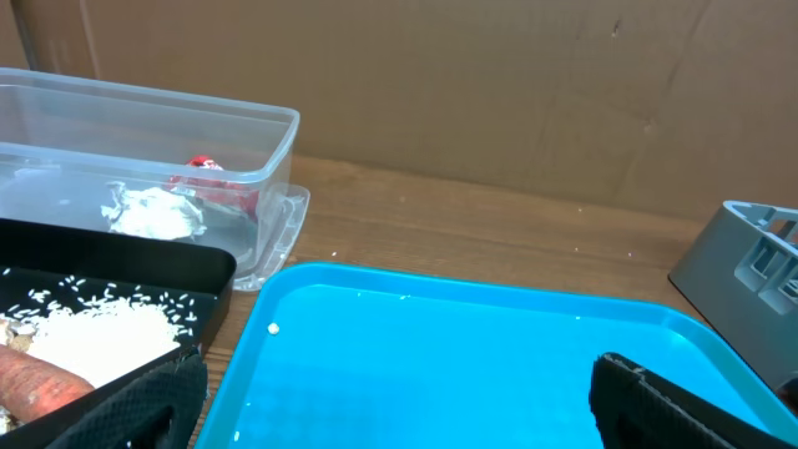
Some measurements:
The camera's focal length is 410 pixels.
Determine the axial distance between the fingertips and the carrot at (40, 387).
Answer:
7.9 cm forward.
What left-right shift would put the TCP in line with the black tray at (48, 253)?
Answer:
From here, 27.6 cm to the left.
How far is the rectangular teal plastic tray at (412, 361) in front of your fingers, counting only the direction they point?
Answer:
15.9 cm in the pointing direction.
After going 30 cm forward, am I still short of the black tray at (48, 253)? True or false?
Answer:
False.
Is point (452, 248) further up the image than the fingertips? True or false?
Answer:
True.
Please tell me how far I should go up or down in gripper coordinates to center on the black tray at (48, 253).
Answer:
In the gripper's own frame, the vertical correction needed to align with the black tray at (48, 253) is 8.6 cm down.
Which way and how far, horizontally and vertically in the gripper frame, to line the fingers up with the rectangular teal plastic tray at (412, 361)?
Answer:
Go 0.9 cm to the right and 15.5 cm down.
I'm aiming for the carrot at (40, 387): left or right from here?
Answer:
From what I can see, left.
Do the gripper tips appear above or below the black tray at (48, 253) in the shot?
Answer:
In the shot, the gripper tips are below the black tray at (48, 253).
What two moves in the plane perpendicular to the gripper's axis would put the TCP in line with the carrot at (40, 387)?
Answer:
To line the gripper up with the carrot at (40, 387) in its own frame, it should move 18.6 cm to the left and 9.5 cm down.
